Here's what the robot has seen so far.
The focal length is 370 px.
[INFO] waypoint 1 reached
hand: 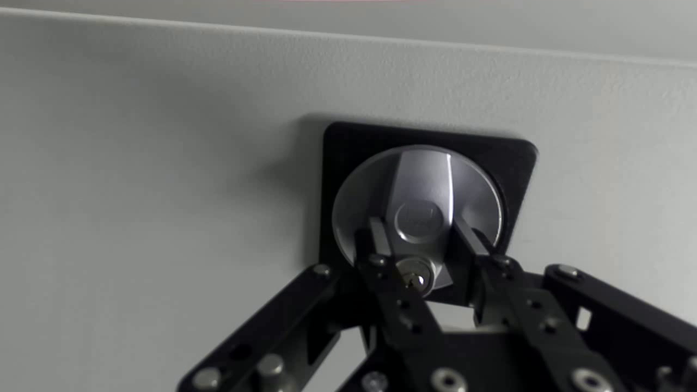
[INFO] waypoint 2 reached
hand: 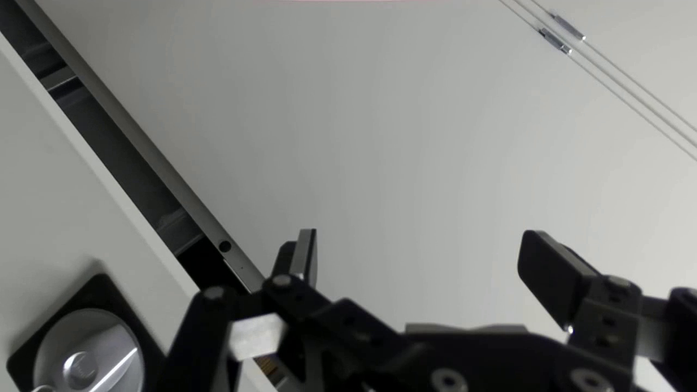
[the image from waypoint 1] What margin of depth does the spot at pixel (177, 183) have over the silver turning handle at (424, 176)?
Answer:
39 mm
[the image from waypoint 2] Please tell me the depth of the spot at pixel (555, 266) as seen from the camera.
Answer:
132 mm
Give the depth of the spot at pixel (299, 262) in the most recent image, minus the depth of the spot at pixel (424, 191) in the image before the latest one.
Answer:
-35 mm
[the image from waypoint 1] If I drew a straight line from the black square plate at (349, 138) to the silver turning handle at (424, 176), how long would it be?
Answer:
41 mm
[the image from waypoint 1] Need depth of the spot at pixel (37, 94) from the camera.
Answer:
192 mm
